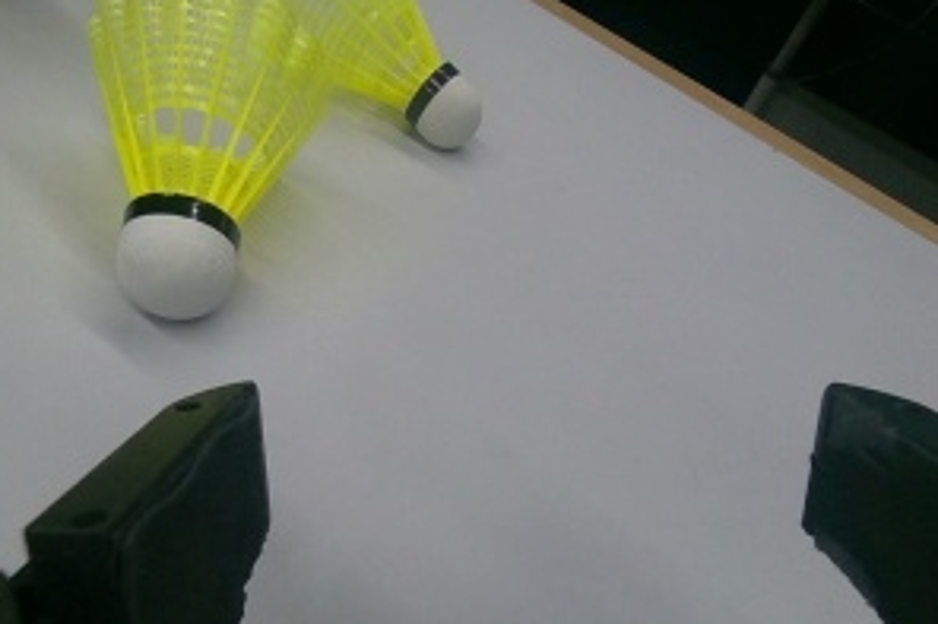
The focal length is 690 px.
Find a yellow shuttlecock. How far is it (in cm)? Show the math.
Position in the image: (394, 71)
Endpoints: (348, 88), (428, 36)
Span in pixels = √((428 - 348)² + (88 - 36)²) = 95 px
Physical span ≈ 3.5 cm
Distance from the camera = focal length × physical span / span in pixels = 690 × 3.5 / 95 = 25.4 cm
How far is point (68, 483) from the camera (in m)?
0.136
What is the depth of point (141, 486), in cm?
6.8
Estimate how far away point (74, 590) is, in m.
0.062
